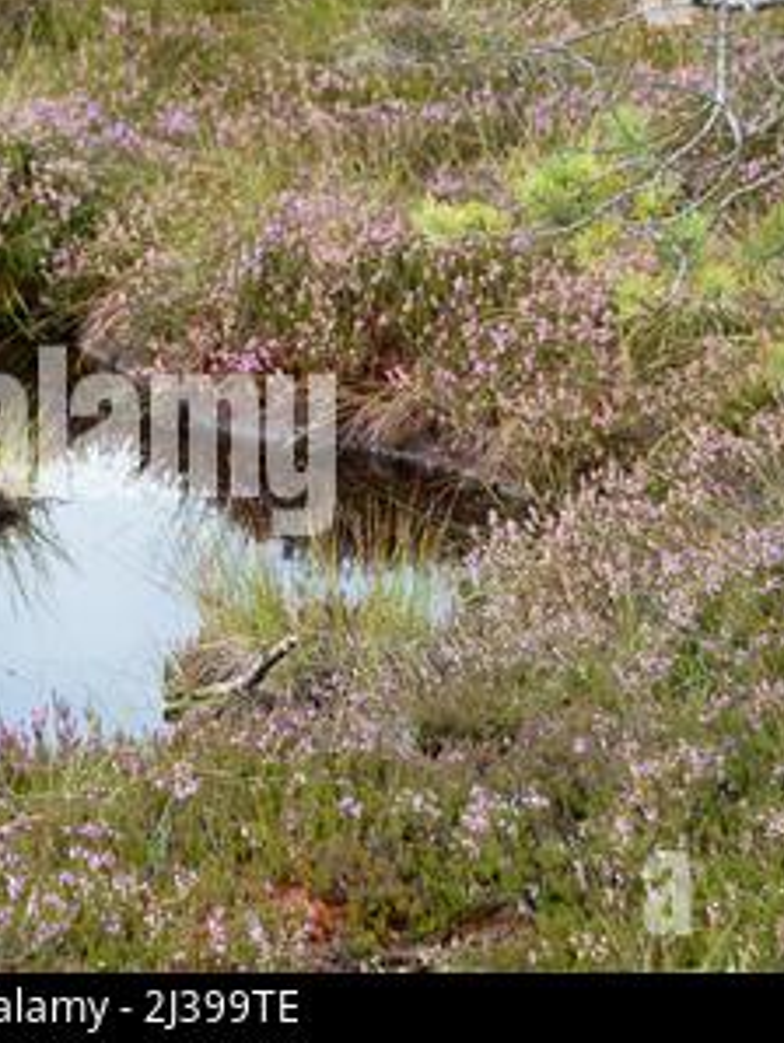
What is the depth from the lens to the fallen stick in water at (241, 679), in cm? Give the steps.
Opposite edges: (163, 716), (298, 645)
Real size across the line of sight ≈ 44.7 cm
Apparent size = sqrt((298 - 163)^2 + (716 - 645)^2) = 153 px
Focal length ≈ 2220 px
Depth = focal length * real size / apparent size = 2220 * 44.7 / 153 = 648.6 cm
